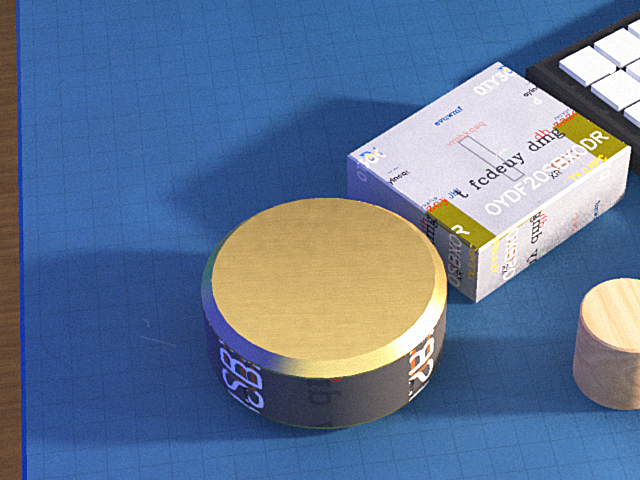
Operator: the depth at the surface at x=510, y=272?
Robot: 0.62 meters
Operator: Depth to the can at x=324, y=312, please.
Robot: 0.56 meters
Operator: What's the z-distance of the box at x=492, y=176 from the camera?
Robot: 0.62 meters
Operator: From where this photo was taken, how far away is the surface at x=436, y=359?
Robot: 0.58 meters
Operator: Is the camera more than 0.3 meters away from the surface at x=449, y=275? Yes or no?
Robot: yes
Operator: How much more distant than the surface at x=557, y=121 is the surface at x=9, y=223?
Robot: 0.88 meters
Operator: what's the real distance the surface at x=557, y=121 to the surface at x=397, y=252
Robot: 0.10 meters
